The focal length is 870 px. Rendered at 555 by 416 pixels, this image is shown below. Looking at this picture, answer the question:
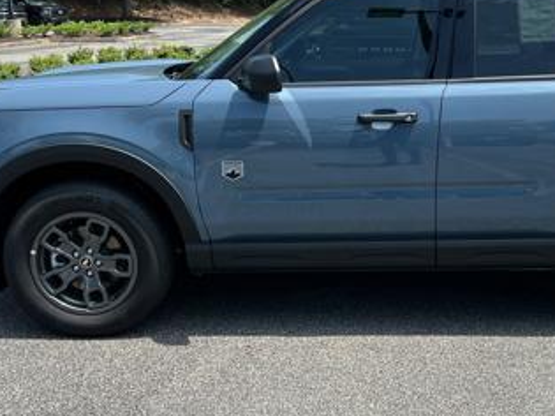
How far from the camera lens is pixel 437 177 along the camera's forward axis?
4111 millimetres

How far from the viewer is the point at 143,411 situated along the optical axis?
3.73 meters

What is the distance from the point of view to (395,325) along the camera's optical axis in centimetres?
452

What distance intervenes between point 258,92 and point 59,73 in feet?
4.55

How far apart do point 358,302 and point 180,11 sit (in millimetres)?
51897

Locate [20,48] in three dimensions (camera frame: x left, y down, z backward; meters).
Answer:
(7.18, -4.51, -25.52)

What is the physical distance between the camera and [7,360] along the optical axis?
14.2 feet

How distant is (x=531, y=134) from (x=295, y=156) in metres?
1.12

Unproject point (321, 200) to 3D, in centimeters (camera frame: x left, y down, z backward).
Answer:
(-21, -4, -420)

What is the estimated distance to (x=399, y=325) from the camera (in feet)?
14.8

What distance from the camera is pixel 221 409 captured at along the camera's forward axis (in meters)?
3.70

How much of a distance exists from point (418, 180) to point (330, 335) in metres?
0.92

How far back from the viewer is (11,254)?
4.48 meters

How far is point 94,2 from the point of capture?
176ft

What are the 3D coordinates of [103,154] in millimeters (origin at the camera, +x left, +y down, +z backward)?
(821, -258, -4283)

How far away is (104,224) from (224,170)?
68 centimetres

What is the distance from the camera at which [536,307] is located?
15.3 feet

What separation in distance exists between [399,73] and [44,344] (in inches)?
86.6
